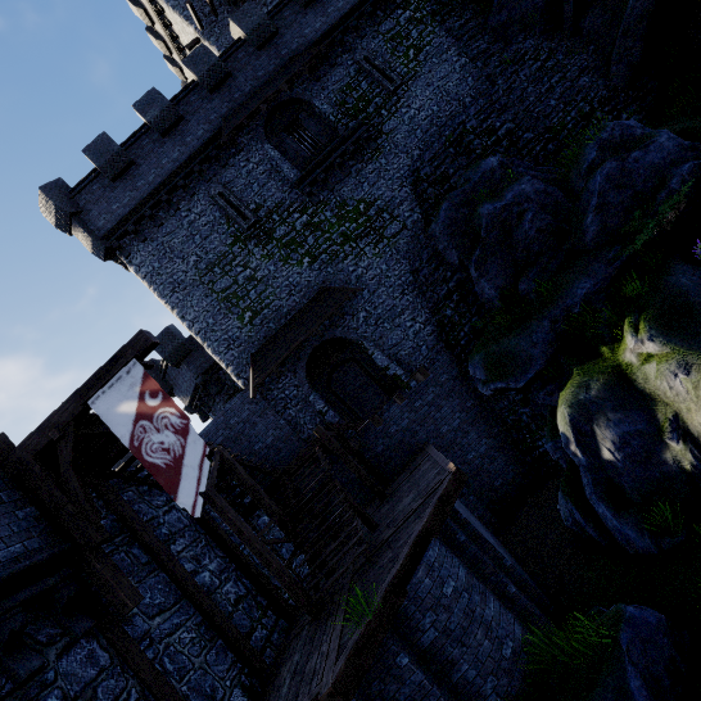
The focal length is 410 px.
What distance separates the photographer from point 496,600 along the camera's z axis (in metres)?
8.21

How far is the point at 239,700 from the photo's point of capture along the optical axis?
7958 millimetres

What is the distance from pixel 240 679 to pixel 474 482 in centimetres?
1093

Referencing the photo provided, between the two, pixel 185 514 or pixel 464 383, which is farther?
pixel 464 383

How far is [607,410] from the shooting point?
9.43 m

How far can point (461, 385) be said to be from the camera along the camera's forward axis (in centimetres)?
1699

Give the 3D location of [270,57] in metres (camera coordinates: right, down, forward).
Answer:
(-3.67, -13.59, 19.38)

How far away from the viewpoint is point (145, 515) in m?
10.2

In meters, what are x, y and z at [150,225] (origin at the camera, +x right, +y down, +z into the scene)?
(-9.00, -5.65, 19.18)

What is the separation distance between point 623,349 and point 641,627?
615 centimetres

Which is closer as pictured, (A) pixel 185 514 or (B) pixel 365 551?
(B) pixel 365 551

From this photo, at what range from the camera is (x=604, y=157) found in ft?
44.2

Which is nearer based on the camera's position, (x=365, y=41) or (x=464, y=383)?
(x=464, y=383)

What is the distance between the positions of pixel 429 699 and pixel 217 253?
681 inches

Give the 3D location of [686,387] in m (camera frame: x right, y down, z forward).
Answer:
(7.21, 0.79, 8.43)

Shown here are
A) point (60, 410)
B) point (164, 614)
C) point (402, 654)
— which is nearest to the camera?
point (402, 654)

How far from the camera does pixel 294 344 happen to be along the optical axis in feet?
56.0

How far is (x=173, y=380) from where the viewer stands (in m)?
24.3

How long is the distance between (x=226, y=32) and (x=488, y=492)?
30.9 metres

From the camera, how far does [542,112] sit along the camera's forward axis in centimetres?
1774

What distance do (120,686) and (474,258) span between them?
46.8 ft

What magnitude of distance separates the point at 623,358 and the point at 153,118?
68.2 ft

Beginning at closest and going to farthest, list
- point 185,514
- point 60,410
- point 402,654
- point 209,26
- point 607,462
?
point 402,654, point 60,410, point 607,462, point 185,514, point 209,26
